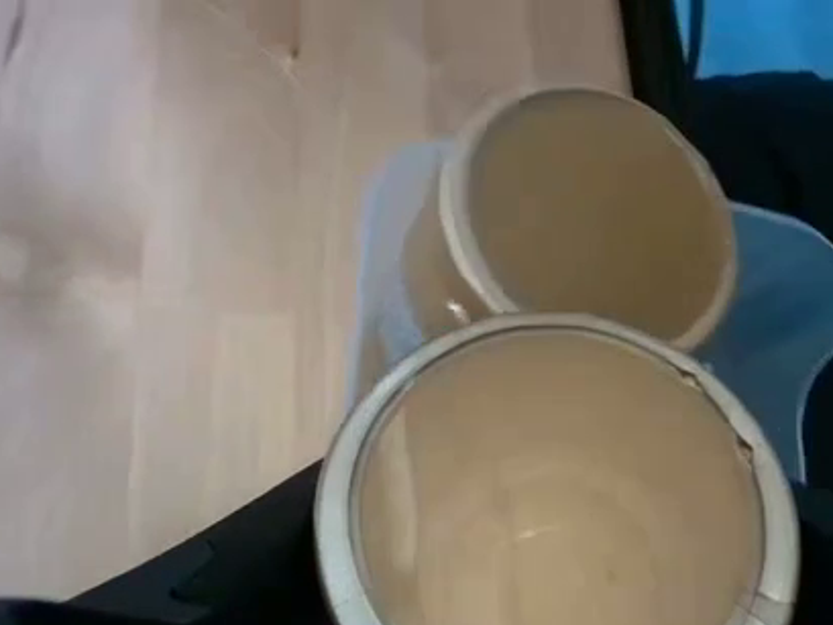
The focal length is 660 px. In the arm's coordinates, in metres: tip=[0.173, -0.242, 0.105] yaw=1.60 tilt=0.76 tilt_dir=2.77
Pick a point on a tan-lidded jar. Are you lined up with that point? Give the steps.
Tan-lidded jar: at (557, 528)
Where the gripper would land, going straight down: (521, 488)
Offset right in the picture: about -0.006 m (as if seen from straight overhead; perspective puts the point's pixel right of the landing spot)
Offset up in the picture: about -0.009 m
Picture right, in the arm's axes = (cos(yaw), sin(yaw)) = (cos(1.60), sin(1.60)) = (-0.029, 1.000)
Picture up, in the arm's axes = (-sin(yaw), cos(yaw)) = (-1.000, -0.029)
Move = offset right * picture right + offset up * picture up = -0.006 * (-0.029, 1.000) + (-0.009) * (-1.000, -0.029) = (0.009, -0.006) m
New position = tip + move = (0.173, -0.242) + (0.009, -0.006) = (0.182, -0.248) m
Length of the move = sqrt(0.009^2 + (-0.006)^2) = 0.011 m
Lined up (within 0.02 m)? 0.011 < 0.02, so yes
